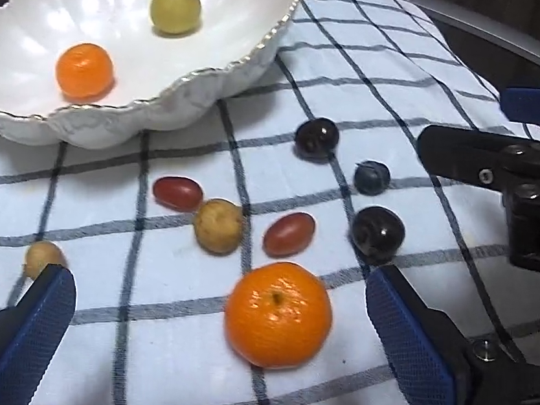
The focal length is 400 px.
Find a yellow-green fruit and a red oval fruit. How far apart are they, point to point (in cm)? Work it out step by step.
Yellow-green fruit: at (175, 10), depth ≈ 32.6 cm
Red oval fruit: at (290, 234), depth ≈ 19.3 cm
Difference in the image plane ≈ 18.2 cm
Depth difference = 32.6 - 19.3 = 13.3 cm
Distance = sqrt(difference in the image plane^2 + depth difference^2) = sqrt(18.2^2 + 13.3^2) = 22.5 cm
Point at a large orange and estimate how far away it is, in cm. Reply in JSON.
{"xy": [280, 308], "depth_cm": 14.4}
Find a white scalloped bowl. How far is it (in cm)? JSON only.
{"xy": [78, 6], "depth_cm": 36.9}
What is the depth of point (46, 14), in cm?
35.3
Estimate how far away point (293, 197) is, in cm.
22.5
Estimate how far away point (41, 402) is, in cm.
14.5
